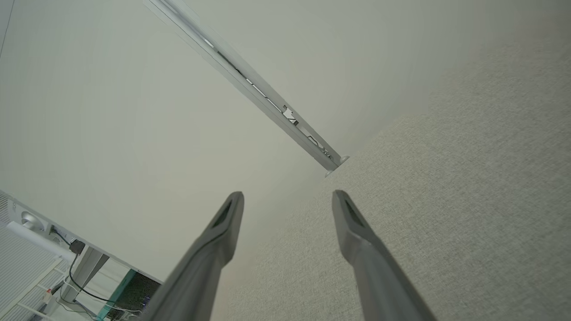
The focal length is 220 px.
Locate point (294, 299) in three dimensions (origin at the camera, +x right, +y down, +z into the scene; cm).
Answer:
(1.1, 16.9, 26.8)

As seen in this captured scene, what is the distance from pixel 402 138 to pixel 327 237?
0.190m

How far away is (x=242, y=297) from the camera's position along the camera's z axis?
366 millimetres

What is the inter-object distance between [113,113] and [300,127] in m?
0.587

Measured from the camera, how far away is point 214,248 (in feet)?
0.251

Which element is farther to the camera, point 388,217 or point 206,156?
point 206,156

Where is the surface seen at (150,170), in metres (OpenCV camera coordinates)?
(-0.471, 0.036, 0.769)

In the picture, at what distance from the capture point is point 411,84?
63.3cm

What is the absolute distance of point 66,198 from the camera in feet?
2.678

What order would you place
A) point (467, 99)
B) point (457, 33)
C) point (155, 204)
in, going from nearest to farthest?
point (467, 99) → point (457, 33) → point (155, 204)

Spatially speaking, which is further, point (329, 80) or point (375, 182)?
point (329, 80)

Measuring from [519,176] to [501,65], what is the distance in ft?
0.690

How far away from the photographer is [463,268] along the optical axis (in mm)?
159

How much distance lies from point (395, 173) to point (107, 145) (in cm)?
86.3

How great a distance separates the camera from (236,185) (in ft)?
2.570

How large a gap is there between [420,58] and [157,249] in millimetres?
1169

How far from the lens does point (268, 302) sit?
30.2 centimetres

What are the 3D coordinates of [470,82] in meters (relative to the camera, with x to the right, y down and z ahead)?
(0.267, -0.113, 0.311)

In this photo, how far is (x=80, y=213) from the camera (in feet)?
2.776

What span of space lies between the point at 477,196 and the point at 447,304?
0.306 feet

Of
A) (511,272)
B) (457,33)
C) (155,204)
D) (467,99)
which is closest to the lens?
(511,272)

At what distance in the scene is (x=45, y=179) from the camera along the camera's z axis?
78.2 cm

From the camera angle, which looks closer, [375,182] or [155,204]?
[375,182]
